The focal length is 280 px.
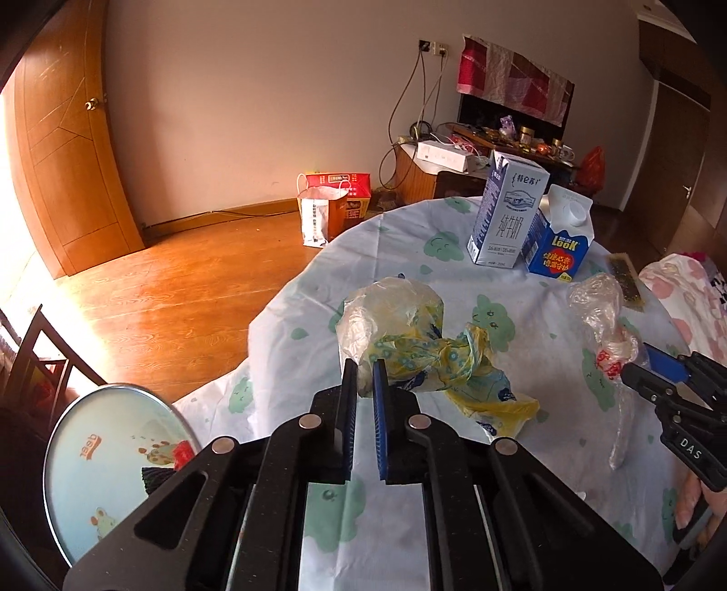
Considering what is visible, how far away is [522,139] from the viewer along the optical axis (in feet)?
3.989

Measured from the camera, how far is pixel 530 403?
0.136m

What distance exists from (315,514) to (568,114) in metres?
2.368

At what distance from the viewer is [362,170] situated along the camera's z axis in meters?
1.521

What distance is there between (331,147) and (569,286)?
4.676ft

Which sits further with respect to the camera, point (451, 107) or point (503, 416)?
point (451, 107)

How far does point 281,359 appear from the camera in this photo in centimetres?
19.9

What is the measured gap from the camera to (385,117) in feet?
4.279

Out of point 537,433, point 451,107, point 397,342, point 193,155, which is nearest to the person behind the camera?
point 397,342

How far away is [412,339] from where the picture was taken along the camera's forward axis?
0.412 feet

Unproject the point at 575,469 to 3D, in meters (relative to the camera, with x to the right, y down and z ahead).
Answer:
(0.165, 0.132, 0.139)

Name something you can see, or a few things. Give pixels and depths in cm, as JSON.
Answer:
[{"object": "yellow bag", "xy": [409, 350], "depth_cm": 12.4}]

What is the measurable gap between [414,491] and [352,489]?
0.121ft

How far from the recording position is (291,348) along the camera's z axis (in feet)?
0.676

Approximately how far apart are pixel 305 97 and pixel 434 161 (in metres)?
0.730

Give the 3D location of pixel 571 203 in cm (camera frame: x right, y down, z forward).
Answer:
(24.2, -11.0, 24.6)

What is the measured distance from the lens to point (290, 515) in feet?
0.141

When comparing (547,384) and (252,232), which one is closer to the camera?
(547,384)
